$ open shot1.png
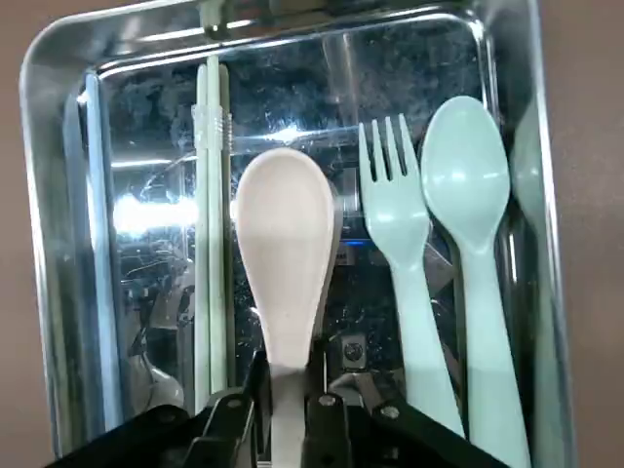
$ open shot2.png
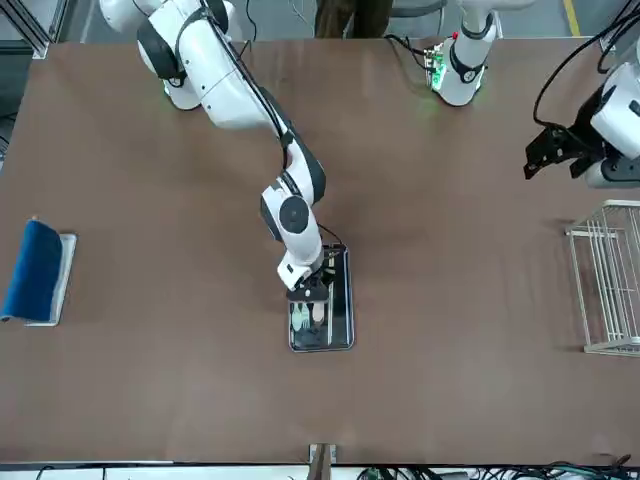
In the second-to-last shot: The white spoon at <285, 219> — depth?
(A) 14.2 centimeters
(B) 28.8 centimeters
A
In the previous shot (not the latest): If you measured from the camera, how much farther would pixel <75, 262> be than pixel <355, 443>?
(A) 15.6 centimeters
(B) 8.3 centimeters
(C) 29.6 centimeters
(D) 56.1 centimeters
B
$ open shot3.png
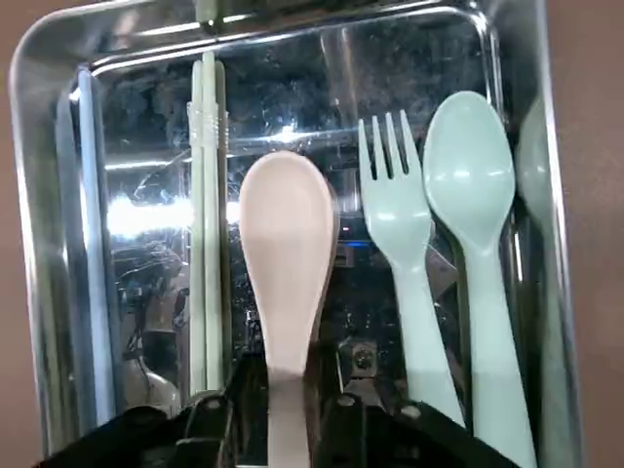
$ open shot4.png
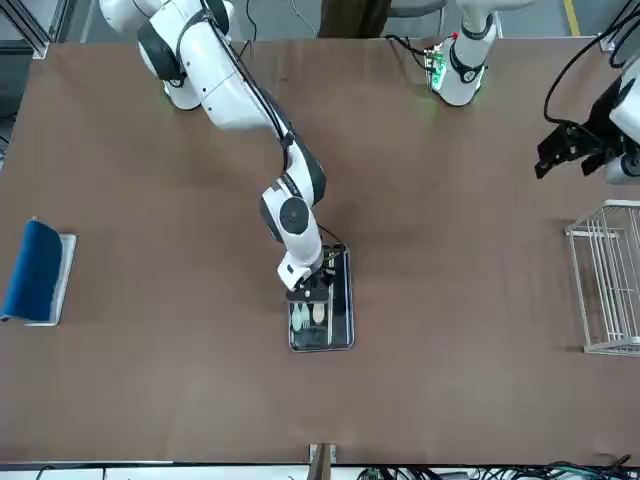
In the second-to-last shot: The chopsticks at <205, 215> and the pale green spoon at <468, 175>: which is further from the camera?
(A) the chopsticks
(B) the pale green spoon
A
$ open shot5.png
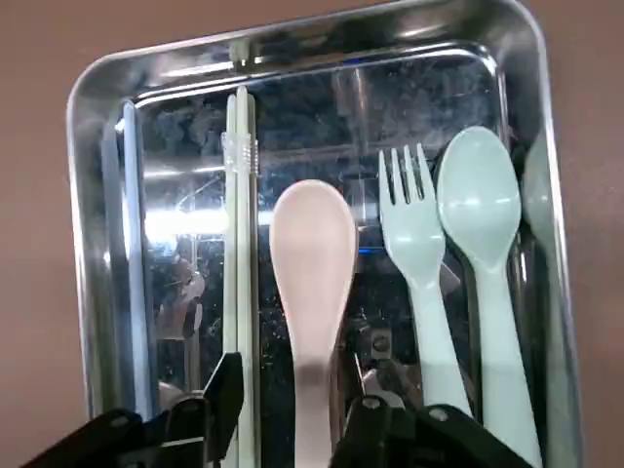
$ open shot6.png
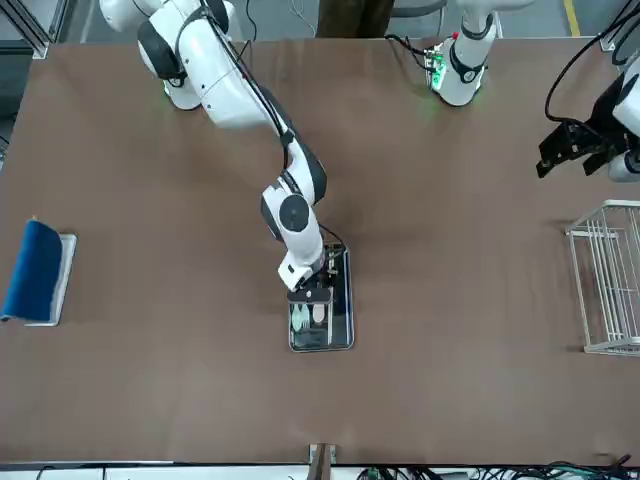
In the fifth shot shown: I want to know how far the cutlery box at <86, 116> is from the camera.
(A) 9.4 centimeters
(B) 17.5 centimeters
B
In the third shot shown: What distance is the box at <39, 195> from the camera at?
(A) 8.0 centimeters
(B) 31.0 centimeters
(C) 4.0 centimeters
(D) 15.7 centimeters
D
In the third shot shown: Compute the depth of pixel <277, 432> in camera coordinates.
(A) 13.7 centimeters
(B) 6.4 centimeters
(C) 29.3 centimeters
A
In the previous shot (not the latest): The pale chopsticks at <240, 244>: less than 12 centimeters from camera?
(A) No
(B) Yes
A
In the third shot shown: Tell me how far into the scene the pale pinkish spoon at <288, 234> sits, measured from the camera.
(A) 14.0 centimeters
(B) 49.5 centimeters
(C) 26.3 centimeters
A
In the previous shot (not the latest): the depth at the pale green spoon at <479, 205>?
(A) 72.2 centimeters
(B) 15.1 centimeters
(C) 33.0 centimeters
B
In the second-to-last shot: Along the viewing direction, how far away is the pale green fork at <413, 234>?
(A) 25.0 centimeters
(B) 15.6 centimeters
B
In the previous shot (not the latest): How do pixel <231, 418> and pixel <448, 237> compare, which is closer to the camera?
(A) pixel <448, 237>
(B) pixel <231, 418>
B
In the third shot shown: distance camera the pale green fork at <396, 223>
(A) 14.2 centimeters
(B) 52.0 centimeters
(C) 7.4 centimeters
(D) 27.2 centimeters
A
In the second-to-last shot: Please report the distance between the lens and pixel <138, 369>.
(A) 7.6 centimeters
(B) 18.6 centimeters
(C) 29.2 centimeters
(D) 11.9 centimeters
B
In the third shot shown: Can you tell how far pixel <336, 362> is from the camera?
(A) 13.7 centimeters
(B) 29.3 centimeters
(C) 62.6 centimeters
A
